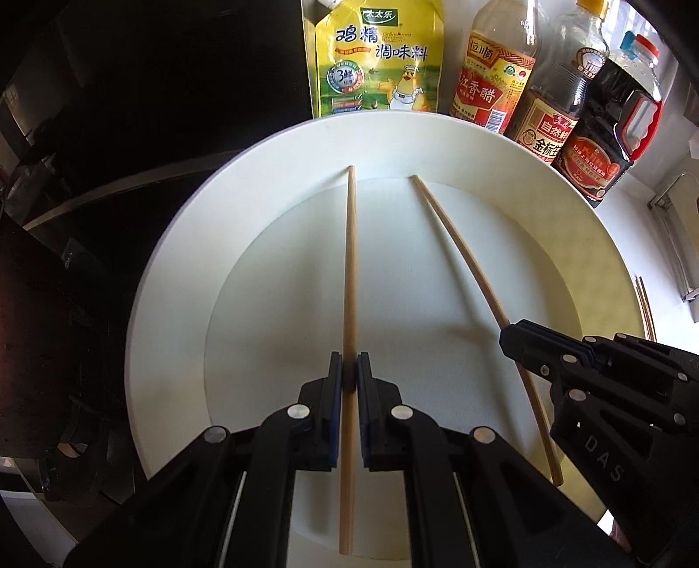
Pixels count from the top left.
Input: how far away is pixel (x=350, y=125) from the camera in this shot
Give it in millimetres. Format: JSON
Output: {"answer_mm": 146}
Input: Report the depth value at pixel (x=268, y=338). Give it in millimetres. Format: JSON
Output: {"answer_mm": 147}
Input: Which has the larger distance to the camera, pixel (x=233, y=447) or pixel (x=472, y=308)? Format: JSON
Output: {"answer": "pixel (x=472, y=308)"}
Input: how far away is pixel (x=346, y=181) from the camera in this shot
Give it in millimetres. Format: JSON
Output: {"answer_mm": 184}
